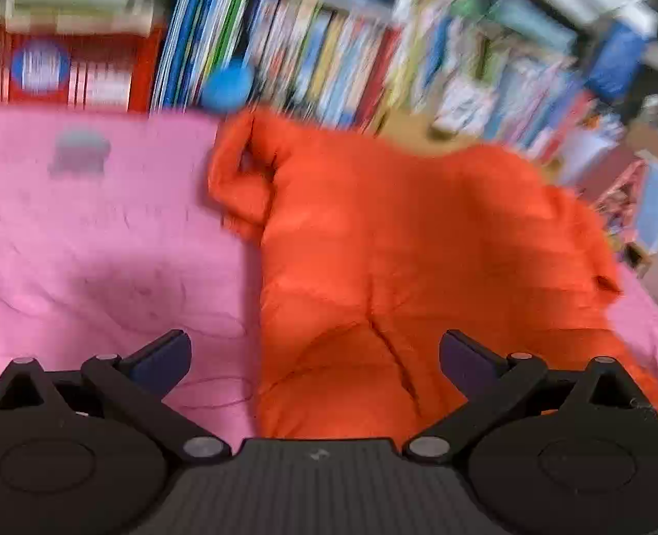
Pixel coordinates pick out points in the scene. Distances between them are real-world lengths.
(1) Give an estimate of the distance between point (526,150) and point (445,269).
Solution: Point (445,269) lies at a distance from point (526,150) of about 60.3 centimetres.
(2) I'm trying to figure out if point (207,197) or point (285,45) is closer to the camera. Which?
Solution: Of the two, point (207,197) and point (285,45), the one nearest the camera is point (207,197).
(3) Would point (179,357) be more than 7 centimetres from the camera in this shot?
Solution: Yes.
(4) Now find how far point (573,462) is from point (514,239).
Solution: Point (573,462) lies at a distance from point (514,239) of about 38.6 centimetres.
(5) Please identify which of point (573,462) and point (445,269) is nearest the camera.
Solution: Point (573,462) and point (445,269) differ in depth, and the closer of them is point (573,462).
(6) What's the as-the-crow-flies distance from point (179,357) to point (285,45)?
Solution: The vector from point (179,357) to point (285,45) has a length of 54.1 centimetres.
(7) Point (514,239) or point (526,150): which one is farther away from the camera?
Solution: Comparing how far point (514,239) and point (526,150) are from the camera, the farther is point (526,150).
